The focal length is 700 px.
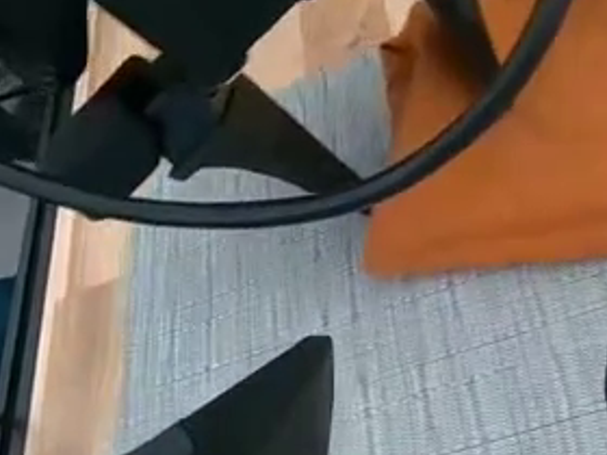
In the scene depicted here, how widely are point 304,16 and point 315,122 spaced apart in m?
0.071

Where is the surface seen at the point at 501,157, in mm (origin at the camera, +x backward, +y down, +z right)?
(-240, -25, 70)

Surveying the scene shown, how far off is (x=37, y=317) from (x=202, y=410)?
0.276 meters

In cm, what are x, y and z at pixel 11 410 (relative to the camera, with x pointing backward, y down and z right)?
(-31.1, 7.7, -12.0)

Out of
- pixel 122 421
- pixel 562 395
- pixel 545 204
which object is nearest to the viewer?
pixel 562 395

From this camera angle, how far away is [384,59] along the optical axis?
11.43 inches

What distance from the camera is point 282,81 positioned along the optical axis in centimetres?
33.5

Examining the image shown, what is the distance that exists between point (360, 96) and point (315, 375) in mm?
230

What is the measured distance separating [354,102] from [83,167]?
128mm

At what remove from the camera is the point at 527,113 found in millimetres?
243

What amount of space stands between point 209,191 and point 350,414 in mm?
130

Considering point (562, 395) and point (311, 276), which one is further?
point (311, 276)

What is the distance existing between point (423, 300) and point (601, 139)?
3.19 inches

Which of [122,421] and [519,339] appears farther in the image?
[122,421]

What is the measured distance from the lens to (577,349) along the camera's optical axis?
0.206 meters

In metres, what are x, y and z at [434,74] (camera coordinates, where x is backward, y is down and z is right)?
(-0.265, -0.058, 0.051)

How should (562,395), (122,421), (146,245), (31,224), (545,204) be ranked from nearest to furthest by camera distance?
1. (562,395)
2. (545,204)
3. (122,421)
4. (146,245)
5. (31,224)

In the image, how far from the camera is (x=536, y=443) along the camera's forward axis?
0.198 meters

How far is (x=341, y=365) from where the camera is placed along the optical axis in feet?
0.801

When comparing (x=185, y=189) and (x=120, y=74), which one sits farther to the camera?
(x=185, y=189)

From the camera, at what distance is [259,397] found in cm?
8.2

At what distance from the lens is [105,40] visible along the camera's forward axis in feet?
1.406

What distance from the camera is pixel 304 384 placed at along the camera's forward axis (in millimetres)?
86
